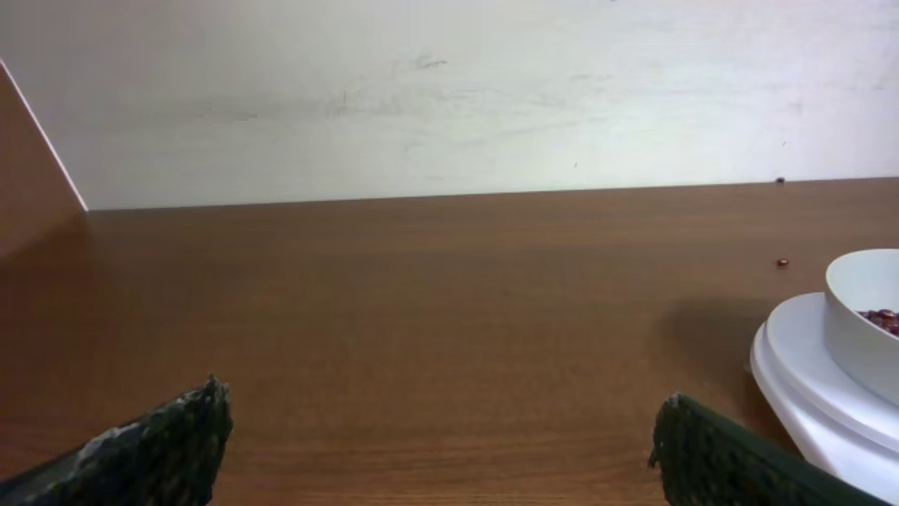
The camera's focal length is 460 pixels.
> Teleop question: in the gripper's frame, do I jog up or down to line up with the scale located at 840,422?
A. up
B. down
B
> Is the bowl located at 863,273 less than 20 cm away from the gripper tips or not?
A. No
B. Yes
A
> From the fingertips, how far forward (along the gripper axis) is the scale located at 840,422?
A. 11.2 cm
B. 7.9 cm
A
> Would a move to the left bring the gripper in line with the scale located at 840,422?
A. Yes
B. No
B
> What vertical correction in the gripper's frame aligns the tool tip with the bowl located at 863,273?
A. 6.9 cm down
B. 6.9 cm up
A
